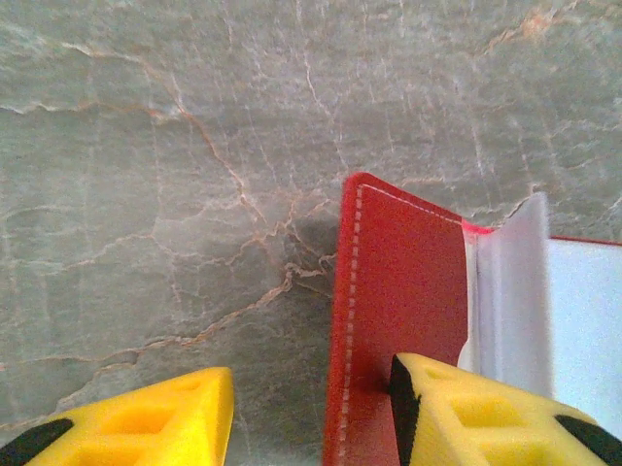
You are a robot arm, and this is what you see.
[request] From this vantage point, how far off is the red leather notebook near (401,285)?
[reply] 10.7 centimetres
